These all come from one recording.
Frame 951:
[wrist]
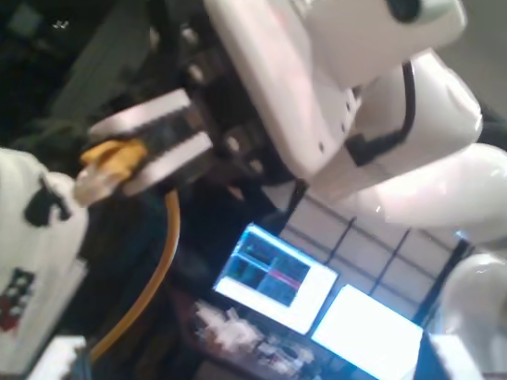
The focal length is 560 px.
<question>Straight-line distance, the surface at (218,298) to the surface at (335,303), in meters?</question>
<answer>0.51</answer>
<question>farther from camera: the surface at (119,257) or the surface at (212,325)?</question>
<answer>surface at (119,257)</answer>
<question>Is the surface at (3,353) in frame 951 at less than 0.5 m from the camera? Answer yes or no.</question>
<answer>no</answer>
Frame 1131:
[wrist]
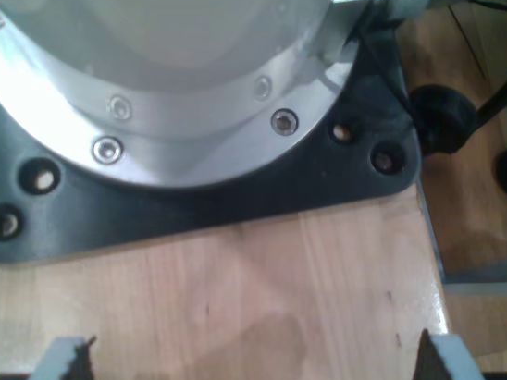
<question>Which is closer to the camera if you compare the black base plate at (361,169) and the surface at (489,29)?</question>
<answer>black base plate at (361,169)</answer>
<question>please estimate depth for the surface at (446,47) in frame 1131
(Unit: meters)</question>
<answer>1.13</answer>
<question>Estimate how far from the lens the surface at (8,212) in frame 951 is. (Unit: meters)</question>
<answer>1.08</answer>
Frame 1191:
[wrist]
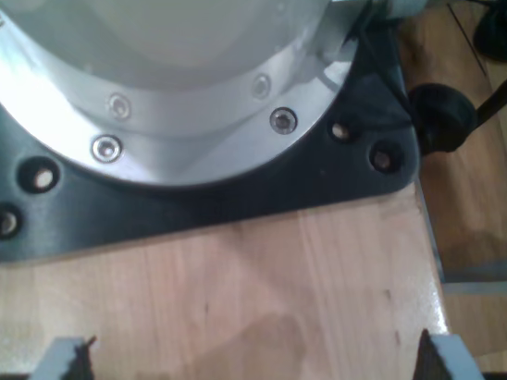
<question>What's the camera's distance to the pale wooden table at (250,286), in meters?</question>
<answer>0.19</answer>
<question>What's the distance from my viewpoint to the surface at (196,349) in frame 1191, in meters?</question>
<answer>0.18</answer>
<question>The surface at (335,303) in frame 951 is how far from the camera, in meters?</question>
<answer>2.44</answer>
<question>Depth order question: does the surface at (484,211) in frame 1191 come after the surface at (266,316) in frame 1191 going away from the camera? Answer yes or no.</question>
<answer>yes</answer>
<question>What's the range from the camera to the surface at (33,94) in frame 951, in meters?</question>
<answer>3.39</answer>
